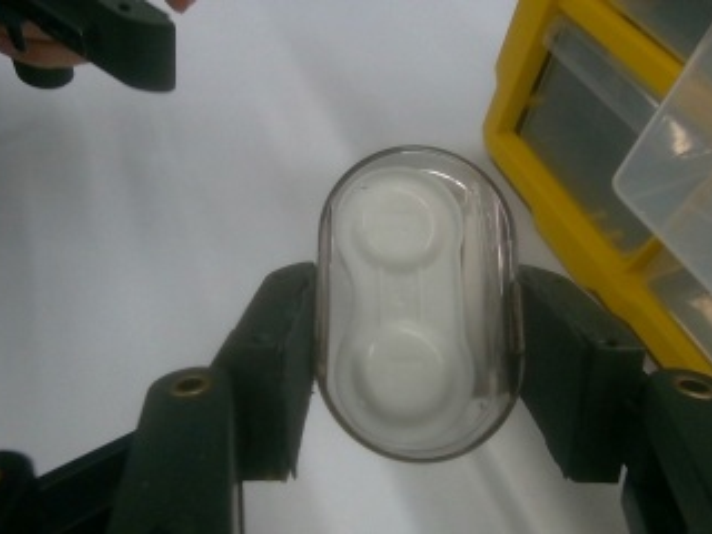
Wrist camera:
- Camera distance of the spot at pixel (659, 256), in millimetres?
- 239 mm from the camera.
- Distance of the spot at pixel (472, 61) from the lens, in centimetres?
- It's 40.3 cm away.
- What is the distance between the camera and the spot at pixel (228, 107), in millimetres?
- Roughly 339 mm from the viewpoint.
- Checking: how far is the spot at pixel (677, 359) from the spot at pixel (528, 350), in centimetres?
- They're about 20.1 cm apart.
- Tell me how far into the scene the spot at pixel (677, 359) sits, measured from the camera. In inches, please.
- 9.1 in or so.
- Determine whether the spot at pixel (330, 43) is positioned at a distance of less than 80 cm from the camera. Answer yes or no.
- yes
